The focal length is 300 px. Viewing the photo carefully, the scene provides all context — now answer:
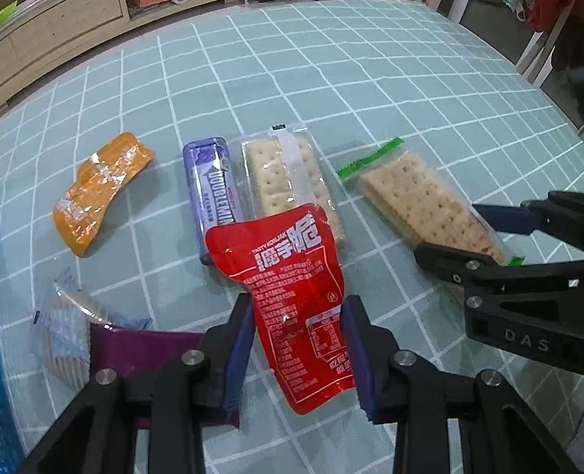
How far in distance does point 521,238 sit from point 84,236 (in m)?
0.314

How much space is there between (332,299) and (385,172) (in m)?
0.100

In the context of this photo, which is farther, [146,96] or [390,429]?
[146,96]

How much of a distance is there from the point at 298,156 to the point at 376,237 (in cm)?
6.8

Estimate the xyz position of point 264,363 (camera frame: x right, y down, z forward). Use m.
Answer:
(-0.014, 0.064, 0.140)

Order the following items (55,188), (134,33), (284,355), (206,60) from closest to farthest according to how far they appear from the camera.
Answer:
1. (284,355)
2. (55,188)
3. (206,60)
4. (134,33)

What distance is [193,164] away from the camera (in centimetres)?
16.4

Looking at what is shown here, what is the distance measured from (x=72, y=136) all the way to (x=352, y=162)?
237 millimetres

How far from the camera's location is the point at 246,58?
24.7 centimetres

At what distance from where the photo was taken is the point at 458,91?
0.256 meters

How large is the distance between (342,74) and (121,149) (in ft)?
0.665

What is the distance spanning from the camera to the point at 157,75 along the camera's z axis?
0.231m

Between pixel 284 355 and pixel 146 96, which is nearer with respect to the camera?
pixel 284 355

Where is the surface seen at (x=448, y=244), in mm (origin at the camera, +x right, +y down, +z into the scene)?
(93, 5, 159)

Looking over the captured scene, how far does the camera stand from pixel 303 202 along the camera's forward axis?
0.532 ft

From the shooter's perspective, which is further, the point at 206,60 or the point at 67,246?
the point at 206,60

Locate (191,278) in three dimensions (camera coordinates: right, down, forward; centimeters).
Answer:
(-5.5, 2.3, 15.6)

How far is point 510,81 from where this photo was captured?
29.5 centimetres

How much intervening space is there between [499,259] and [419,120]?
0.453 ft

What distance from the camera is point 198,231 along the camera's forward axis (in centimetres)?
15.1

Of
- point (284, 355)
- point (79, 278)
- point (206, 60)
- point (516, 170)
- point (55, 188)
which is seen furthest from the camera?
point (206, 60)

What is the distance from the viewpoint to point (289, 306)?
0.119 m

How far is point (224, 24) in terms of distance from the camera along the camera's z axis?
0.278m
